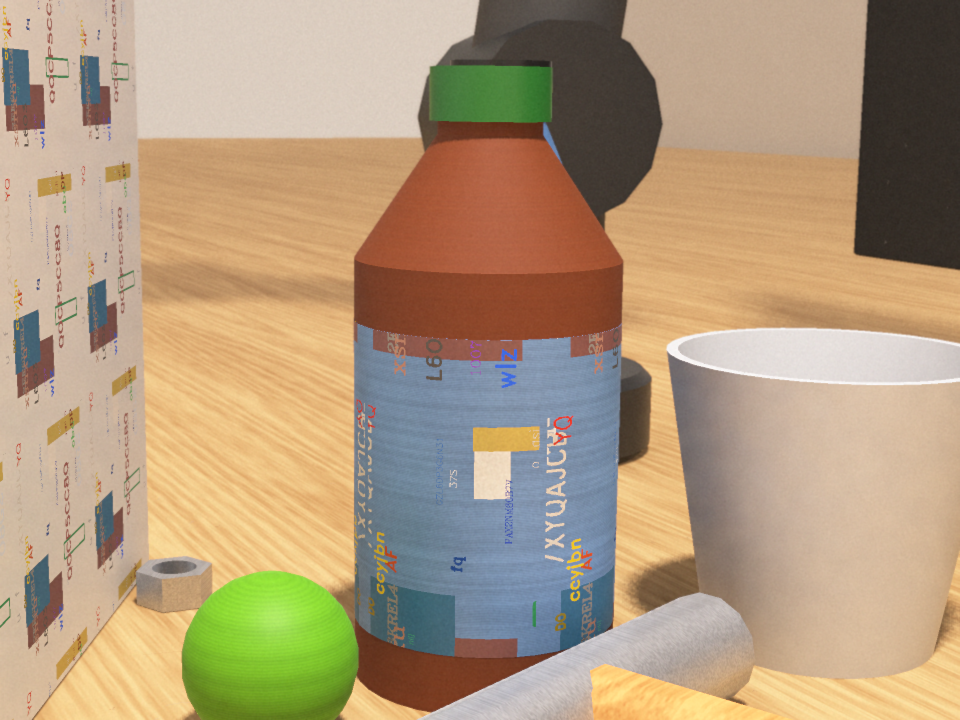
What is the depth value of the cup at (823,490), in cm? 36.9 centimeters
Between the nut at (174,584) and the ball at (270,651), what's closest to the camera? The ball
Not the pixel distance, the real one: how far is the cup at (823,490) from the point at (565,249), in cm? 8.9 centimeters
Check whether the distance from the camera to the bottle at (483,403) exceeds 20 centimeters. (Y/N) Y
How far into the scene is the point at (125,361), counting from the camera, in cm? 43.4 centimeters
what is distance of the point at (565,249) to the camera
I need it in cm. 34.8 centimeters
